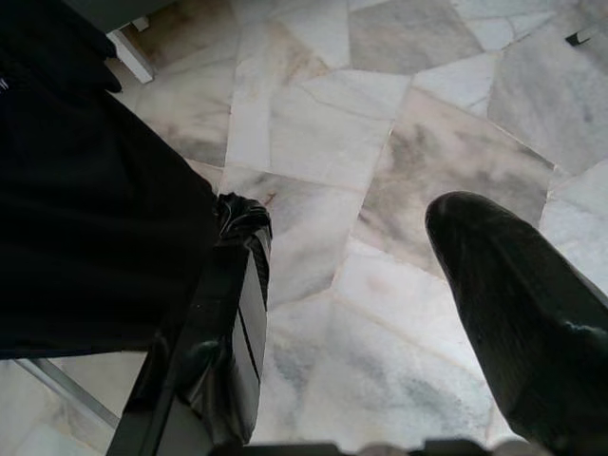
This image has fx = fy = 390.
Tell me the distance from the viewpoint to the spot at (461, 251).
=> 8 centimetres
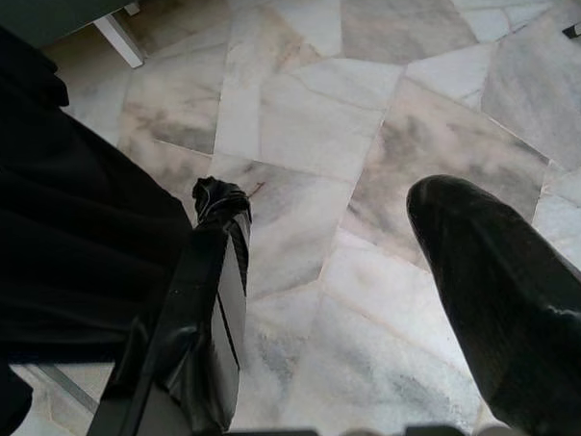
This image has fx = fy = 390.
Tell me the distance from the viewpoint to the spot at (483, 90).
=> 77 centimetres
